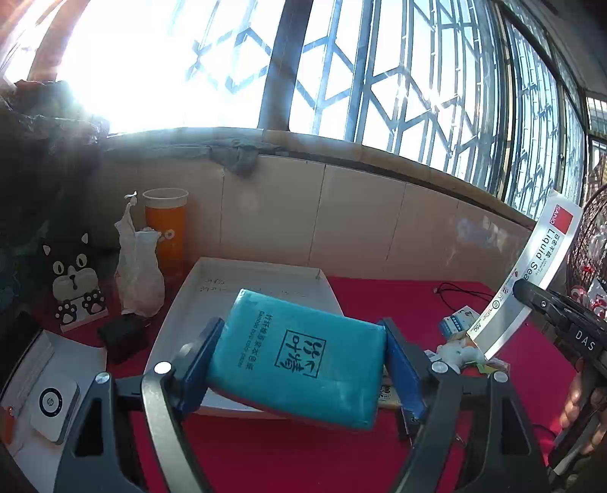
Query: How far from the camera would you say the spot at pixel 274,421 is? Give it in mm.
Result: Somewhere near 212 mm.
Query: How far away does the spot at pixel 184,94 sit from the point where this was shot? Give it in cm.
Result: About 47.3 cm.
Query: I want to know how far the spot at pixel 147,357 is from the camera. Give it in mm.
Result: Maybe 243 mm.
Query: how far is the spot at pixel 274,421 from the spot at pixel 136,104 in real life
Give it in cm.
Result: Somewhere around 80.7 cm.
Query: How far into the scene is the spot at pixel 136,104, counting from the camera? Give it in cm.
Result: 44.4 cm.
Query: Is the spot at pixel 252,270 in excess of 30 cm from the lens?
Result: Yes.
